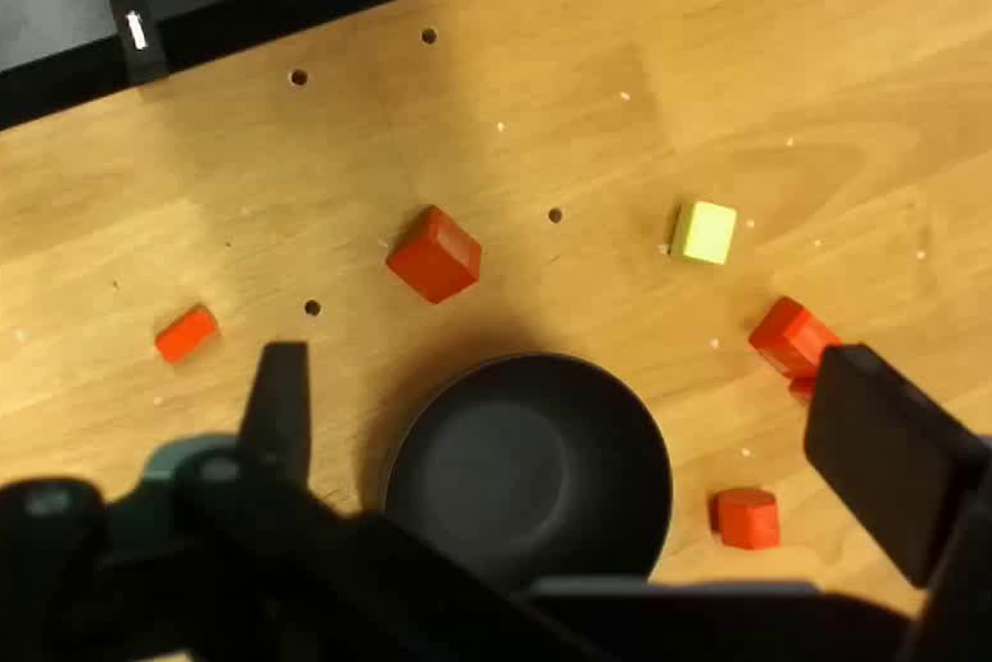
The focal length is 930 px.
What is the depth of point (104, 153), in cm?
51.4
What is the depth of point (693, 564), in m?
0.606
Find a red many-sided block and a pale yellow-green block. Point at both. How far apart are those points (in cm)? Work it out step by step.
Red many-sided block: at (745, 507), depth ≈ 58.4 cm
Pale yellow-green block: at (706, 223), depth ≈ 56.8 cm
Offset across the image ≈ 17.9 cm
Depth offset = 58.4 - 56.8 = 1.6 cm
Distance = √(offset across the image² + depth offset²) = √(17.9² + 1.6²) = 18.0 cm
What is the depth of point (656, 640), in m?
0.088
